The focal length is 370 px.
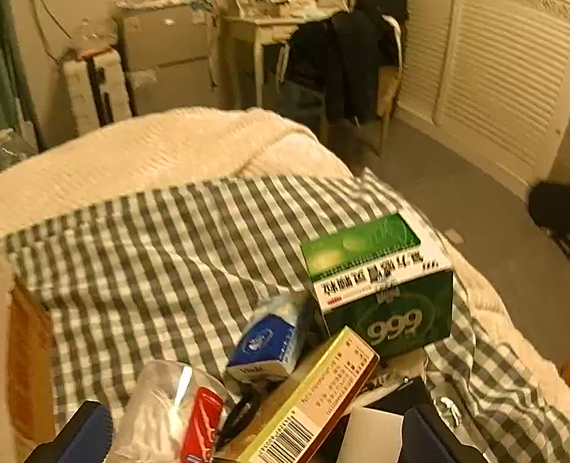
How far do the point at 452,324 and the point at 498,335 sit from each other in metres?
0.06

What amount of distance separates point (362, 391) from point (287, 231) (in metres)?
0.17

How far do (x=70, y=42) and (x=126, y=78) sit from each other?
38.6cm

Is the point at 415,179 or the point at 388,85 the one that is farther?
the point at 415,179

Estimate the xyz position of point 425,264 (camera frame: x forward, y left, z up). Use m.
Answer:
(0.223, -0.090, -0.018)

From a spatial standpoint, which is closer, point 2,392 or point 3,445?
point 3,445

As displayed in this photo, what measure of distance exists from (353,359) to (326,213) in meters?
0.18

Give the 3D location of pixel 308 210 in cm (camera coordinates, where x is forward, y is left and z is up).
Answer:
(36.4, -2.3, 2.1)

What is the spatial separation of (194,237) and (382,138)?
1.85 metres

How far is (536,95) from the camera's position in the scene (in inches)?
60.40

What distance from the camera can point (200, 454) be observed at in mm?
174

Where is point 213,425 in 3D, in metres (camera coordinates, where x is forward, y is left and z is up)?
(0.189, 0.041, -0.112)

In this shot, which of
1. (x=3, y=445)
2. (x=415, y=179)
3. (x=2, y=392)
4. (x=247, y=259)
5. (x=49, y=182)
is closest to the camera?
(x=3, y=445)

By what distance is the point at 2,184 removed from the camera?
44.2cm

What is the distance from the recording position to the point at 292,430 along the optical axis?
17.7 centimetres

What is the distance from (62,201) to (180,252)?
20.8 centimetres

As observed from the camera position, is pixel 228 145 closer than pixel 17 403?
No

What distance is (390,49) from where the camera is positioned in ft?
4.47

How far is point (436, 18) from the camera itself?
6.329 feet

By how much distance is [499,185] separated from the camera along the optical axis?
1.91 meters

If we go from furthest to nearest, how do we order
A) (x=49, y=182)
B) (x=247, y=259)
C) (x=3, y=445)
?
(x=49, y=182) → (x=247, y=259) → (x=3, y=445)

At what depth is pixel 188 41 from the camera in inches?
63.55

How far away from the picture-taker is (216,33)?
190.8 cm
